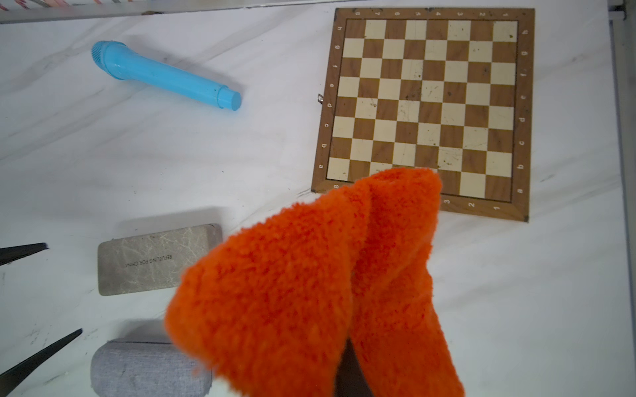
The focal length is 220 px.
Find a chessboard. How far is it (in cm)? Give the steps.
Position in the image: (427, 98)
Edge pixels: (324, 91), (531, 115)
Size in pixels = √((531 - 324)² + (115 - 91)²) = 208 px
Physical size ≈ 24.3 cm
Depth = focal length · physical size / size in pixels = 220 · 24.3 / 208 = 25.7 cm
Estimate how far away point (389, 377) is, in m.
0.091
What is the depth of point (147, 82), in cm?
32.6
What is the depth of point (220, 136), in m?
0.323
